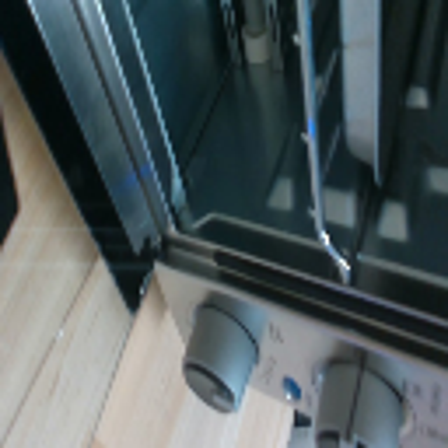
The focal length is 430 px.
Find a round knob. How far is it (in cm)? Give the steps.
Pixel: (218, 351)
Edge pixels: (189, 348), (249, 370)
Apparent span = sqrt((249 - 189)^2 + (370 - 348)^2) = 64 px
Real span ≈ 2.7 cm
Depth = focal length * real span / apparent span = 430 * 2.7 / 64 = 18.1 cm
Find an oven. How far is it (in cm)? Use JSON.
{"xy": [264, 124], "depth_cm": 20.9}
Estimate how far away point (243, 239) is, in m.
0.181
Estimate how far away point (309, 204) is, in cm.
18.1
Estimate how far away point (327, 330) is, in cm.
16.6
